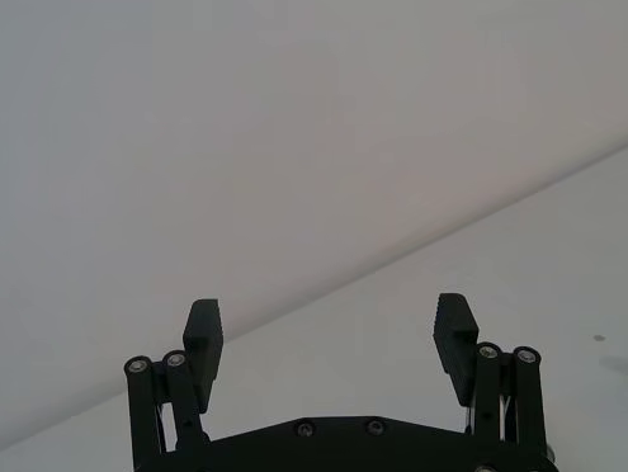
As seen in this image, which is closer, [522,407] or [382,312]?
[522,407]

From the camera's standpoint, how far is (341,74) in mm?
399

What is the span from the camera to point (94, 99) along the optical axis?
32.5cm

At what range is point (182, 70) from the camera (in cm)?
34.5

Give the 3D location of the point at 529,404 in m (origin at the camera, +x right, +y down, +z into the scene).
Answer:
(0.055, 0.043, 0.127)

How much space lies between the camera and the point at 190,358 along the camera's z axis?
147 mm

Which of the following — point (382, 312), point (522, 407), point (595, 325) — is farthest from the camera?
point (382, 312)

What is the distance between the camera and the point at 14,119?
1.008 feet

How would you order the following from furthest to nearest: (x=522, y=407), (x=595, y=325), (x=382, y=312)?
(x=382, y=312) → (x=595, y=325) → (x=522, y=407)

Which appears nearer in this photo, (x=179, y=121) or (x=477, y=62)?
(x=179, y=121)

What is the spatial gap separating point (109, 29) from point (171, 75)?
0.152 feet

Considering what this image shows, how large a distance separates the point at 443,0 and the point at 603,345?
0.950 feet

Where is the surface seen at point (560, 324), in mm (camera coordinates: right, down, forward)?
(161, 58, 324)

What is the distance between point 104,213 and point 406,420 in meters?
0.244

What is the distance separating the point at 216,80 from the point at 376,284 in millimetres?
204

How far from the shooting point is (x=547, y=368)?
295mm

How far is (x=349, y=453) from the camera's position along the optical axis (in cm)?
10.2

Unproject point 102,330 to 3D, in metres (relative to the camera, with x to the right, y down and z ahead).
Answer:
(-0.162, 0.072, 0.380)

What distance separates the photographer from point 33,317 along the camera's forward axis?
35.4 centimetres

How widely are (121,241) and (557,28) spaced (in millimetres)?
423

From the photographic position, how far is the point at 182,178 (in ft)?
1.214

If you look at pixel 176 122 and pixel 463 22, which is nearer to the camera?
pixel 176 122

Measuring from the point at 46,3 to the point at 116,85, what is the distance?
5.8cm
